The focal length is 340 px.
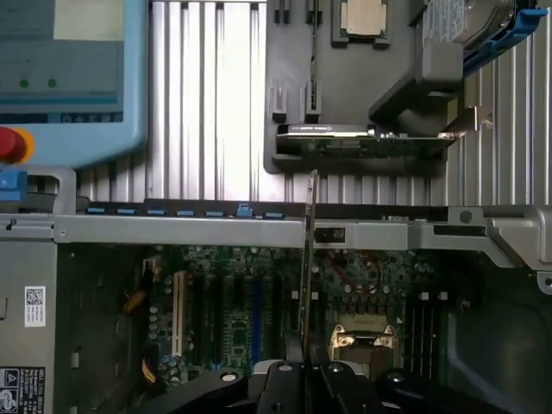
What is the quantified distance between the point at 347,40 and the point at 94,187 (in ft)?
1.062

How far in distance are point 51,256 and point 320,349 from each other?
7.22 inches

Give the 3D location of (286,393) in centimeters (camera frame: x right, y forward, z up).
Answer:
(0.3, 9.1, -4.9)

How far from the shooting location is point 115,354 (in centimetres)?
30.2

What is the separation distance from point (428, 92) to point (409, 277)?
0.195 meters

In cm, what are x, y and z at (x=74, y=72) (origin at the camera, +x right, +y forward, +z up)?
(-20.7, 34.6, 14.3)

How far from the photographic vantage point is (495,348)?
0.965 ft

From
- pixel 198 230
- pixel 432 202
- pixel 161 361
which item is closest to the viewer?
pixel 198 230

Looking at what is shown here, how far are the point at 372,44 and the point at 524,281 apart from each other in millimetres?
283

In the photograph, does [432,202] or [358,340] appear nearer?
[358,340]

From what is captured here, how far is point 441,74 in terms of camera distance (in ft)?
0.794

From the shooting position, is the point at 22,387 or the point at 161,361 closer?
the point at 22,387

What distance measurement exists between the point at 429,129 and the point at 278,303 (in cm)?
25.7

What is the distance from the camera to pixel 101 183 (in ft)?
1.246

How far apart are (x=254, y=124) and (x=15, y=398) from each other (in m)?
0.312

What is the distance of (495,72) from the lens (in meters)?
0.392

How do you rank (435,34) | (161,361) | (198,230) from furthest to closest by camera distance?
1. (161,361)
2. (435,34)
3. (198,230)

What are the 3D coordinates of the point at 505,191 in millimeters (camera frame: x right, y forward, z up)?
(269, 392, 23)

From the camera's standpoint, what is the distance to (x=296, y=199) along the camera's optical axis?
38.8 cm

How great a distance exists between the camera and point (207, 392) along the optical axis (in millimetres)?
91

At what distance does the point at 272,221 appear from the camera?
21.4cm

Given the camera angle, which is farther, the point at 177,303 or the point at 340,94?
the point at 340,94

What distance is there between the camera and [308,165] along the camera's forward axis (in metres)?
0.384
